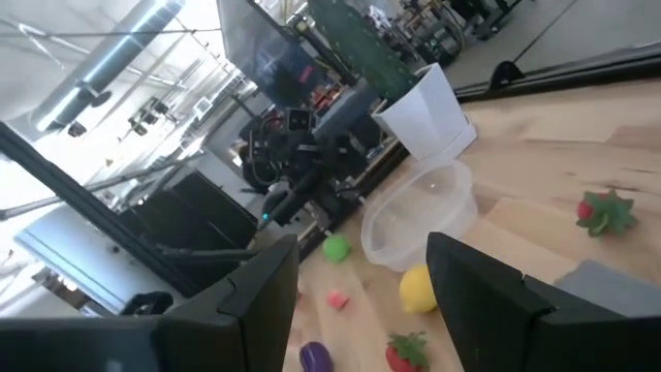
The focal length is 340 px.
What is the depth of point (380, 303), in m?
0.430
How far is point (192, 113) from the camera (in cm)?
452.2
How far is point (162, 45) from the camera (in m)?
4.271
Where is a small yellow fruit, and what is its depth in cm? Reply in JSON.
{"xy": [416, 296], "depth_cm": 34.5}
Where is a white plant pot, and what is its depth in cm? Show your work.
Pixel: (426, 120)
Edges: (403, 144), (455, 97)
Span in pixels = sqrt((455 - 403)^2 + (144 - 97)^2) = 70 px
True span ≈ 11.4 cm
Distance from the camera = focal length * true span / span in pixels = 340 * 11.4 / 70 = 55.4 cm
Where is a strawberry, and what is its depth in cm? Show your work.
Pixel: (405, 355)
Edges: (385, 354), (422, 352)
Span in pixels = sqrt((422 - 385)^2 + (354 - 352)^2) = 37 px
True span ≈ 3.4 cm
Distance from the camera = focal length * true span / span in pixels = 340 * 3.4 / 37 = 31.2 cm
